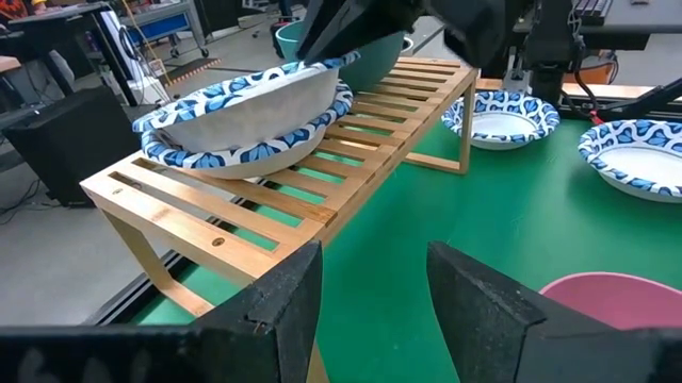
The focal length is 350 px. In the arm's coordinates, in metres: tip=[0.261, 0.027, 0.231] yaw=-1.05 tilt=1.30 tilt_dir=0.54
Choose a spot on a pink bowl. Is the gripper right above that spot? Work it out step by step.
Pink bowl: at (623, 299)
Going straight down, the gripper lands: below the image
Offset right in the image ≈ 0.204 m
Offset up in the image ≈ 0.100 m
Image right, in the arm's axes = (cos(yaw), sin(yaw)) = (cos(-1.05), sin(-1.05)) = (0.498, -0.867)
Image up, in the arm's axes = (-sin(yaw), cos(yaw)) = (0.867, 0.498)
Move = offset right × image right + offset up × image up = 0.204 × (0.498, -0.867) + 0.100 × (0.867, 0.498) = (0.188, -0.127) m
Target = tip + move = (0.261, 0.027) + (0.188, -0.127) = (0.449, -0.100) m
Distance to move = √(0.188² + (-0.127)²) = 0.227 m
Lined up (within 0.02 m)? 0.227 ≥ 0.02, so no
